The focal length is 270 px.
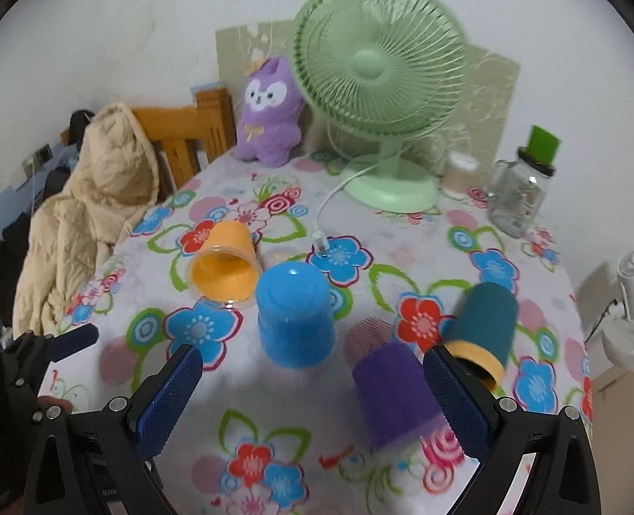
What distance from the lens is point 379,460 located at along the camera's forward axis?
0.534 feet

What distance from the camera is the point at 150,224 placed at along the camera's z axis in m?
0.364

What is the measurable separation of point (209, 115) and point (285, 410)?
0.571 meters

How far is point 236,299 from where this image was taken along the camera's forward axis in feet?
0.884

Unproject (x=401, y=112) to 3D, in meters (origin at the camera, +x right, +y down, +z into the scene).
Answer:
(0.095, -0.164, 0.257)

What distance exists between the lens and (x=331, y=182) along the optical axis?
43.6 centimetres

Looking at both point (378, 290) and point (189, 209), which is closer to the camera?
point (378, 290)

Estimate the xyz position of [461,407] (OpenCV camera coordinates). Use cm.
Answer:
(5.0, 5.0, 7.1)

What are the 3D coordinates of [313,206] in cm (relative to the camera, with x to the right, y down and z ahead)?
(-0.5, -7.5, 38.7)

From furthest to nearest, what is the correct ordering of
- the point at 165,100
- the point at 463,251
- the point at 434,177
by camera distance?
the point at 165,100 → the point at 434,177 → the point at 463,251

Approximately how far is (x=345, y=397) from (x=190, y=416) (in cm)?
13.8

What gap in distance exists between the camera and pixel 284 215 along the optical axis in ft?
1.216

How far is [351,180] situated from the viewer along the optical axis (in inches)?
16.21

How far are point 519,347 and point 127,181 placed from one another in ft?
2.719

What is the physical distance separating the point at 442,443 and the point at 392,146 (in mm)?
391

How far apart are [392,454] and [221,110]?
2.064ft

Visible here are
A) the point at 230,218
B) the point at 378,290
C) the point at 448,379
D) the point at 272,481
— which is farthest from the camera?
the point at 230,218

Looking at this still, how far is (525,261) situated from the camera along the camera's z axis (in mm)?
322

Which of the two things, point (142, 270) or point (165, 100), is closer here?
point (142, 270)

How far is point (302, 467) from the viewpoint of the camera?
0.524 feet

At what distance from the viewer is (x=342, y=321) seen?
0.841 feet

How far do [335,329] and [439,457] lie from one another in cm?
15.8

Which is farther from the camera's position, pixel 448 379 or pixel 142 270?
pixel 142 270
